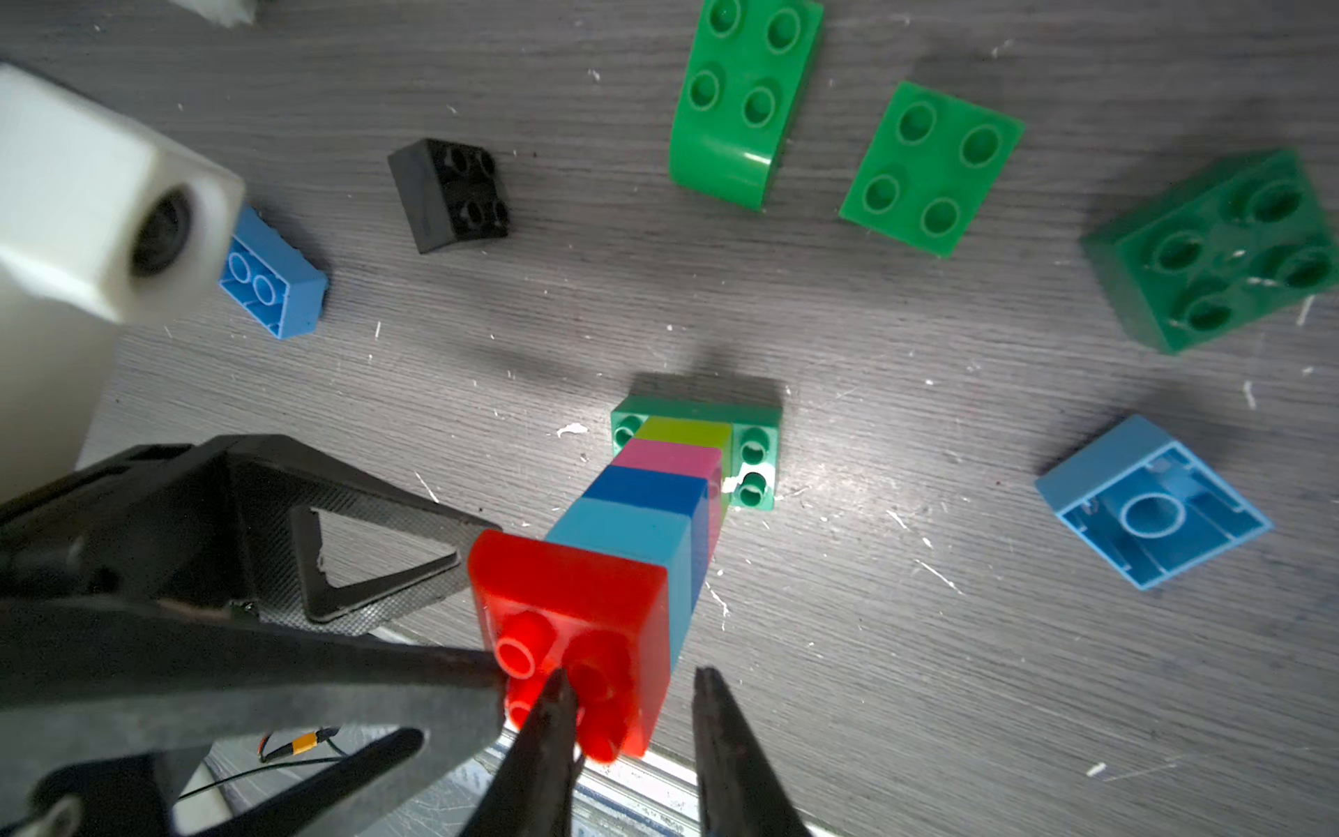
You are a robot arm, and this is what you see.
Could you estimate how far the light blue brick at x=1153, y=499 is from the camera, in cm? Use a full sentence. The depth of the light blue brick at x=1153, y=499 is 13 centimeters.
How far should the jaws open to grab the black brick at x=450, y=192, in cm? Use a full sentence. The black brick at x=450, y=192 has a width of 4 centimeters.
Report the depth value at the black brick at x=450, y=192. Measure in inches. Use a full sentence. The camera sees the black brick at x=450, y=192 at a depth of 6 inches.
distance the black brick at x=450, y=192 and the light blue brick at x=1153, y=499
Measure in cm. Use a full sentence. As the crow flies, the black brick at x=450, y=192 to the light blue brick at x=1153, y=499 is 24 centimeters.
